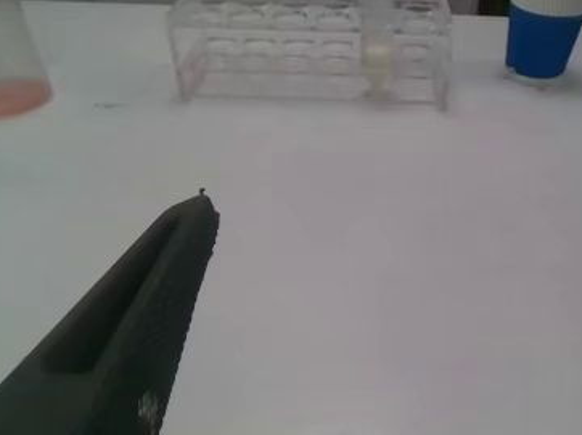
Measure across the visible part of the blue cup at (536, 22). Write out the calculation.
Actual span ≈ 6.2 cm
Opposite edges: (510, 21), (581, 25)
Span in the image = √((581 − 510)² + (25 − 21)²) = 71 px
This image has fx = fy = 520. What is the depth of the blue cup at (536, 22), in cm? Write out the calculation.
Distance from the camera = focal length × actual span / span in the image = 520 × 6.2 / 71 = 45.4 cm
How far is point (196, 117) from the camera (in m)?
0.44
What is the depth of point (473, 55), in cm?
55.6
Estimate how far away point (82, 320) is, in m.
0.08
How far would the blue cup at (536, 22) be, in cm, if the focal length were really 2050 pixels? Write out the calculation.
Distance from the camera = focal length × actual span / span in the image = 2050 × 6.2 / 71 = 179.0 cm
